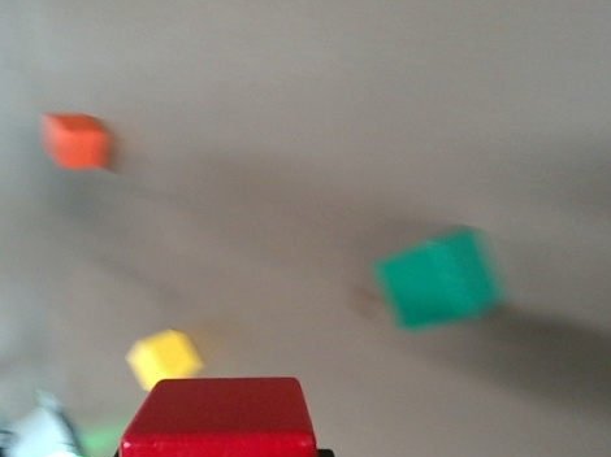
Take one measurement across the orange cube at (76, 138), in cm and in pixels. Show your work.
Actual span ≈ 6.8 cm
Endpoints: (76, 113), (76, 168)
Apparent span = 168 − 113 = 55 px
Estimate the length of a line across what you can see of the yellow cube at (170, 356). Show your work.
Actual span ≈ 7.8 cm
Endpoints: (133, 369), (194, 348)
Apparent span = √((194 − 133)² + (369 − 348)²) = 65 px
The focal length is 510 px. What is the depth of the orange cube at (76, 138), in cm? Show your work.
Distance from the camera = focal length × actual span ÷ apparent span = 510 × 6.8 ÷ 55 = 63.1 cm
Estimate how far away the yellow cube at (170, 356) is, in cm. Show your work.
Distance from the camera = focal length × actual span ÷ apparent span = 510 × 7.8 ÷ 65 = 61.2 cm
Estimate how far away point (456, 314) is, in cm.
29.1
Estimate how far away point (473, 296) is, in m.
0.29
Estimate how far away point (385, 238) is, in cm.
37.1
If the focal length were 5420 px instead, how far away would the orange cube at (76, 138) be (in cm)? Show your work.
Distance from the camera = focal length × actual span ÷ apparent span = 5420 × 6.8 ÷ 55 = 670.1 cm
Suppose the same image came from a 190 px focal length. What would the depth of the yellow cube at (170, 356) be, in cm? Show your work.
Distance from the camera = focal length × actual span ÷ apparent span = 190 × 7.8 ÷ 65 = 22.8 cm
